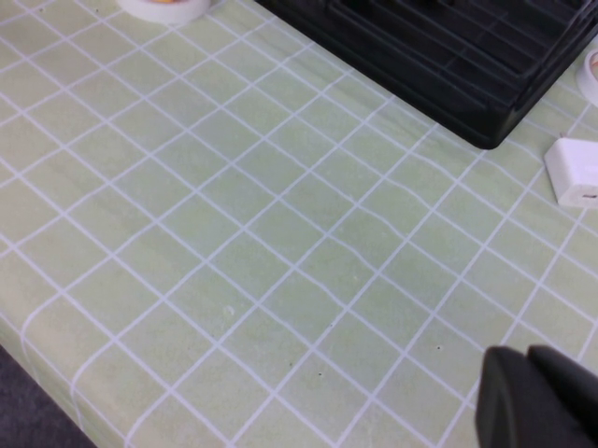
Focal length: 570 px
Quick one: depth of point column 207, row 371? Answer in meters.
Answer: Around 0.35m.
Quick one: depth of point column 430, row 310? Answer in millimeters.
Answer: Somewhere near 402mm.
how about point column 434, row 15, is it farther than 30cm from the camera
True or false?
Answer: true
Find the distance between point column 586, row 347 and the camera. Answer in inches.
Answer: The camera is 16in from point column 586, row 347.
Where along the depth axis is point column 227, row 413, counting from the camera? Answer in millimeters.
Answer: Looks like 339mm.
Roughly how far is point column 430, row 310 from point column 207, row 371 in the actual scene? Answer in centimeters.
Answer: I get 16cm.
